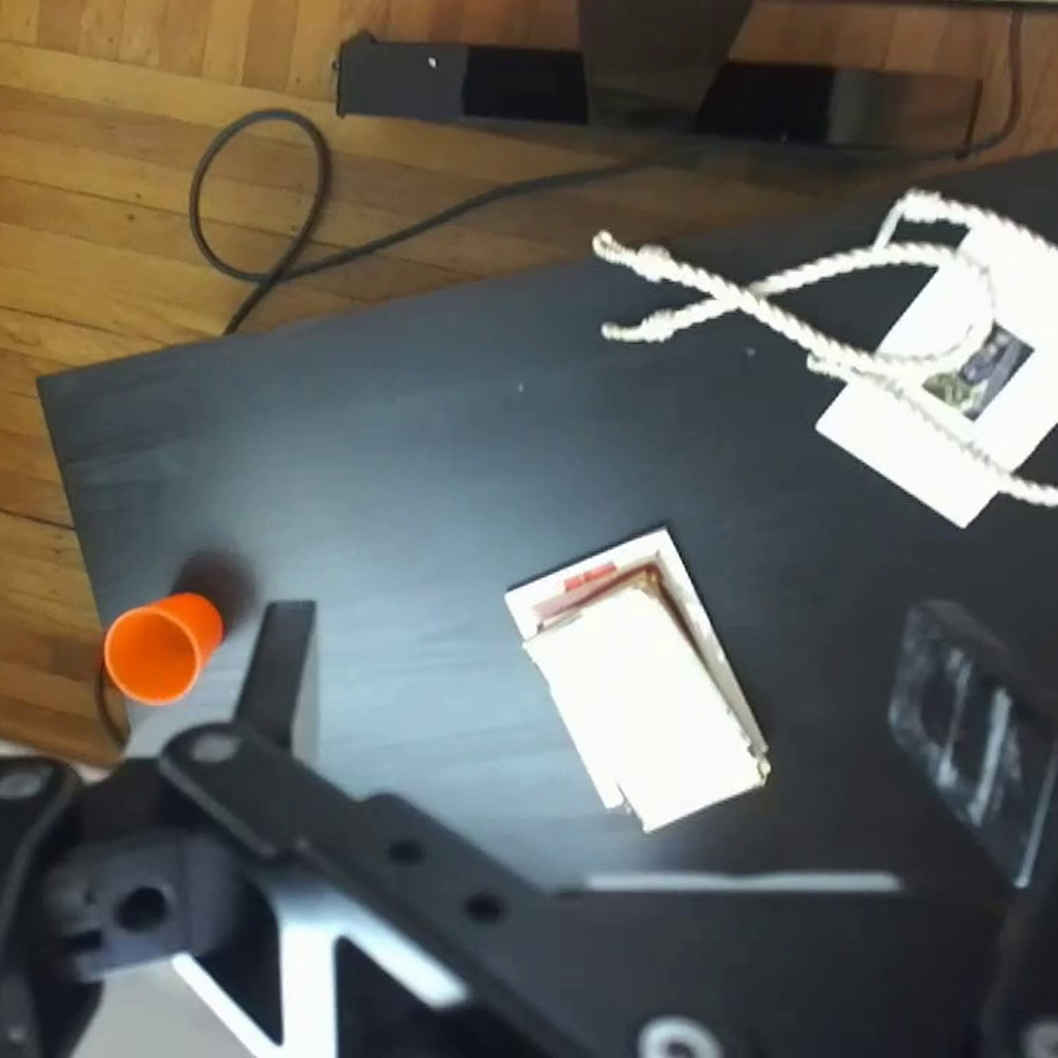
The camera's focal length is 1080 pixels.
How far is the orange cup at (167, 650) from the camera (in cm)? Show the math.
Physical span ≈ 9.4 cm
Edges: (107, 671), (222, 631)
Span in the image = √((222 - 107)² + (671 - 631)²) = 122 px
Depth = focal length × physical span / span in the image = 1080 × 9.4 / 122 = 83.2 cm
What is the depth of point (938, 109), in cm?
110.6
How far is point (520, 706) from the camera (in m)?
0.868
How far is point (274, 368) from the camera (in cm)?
84.7
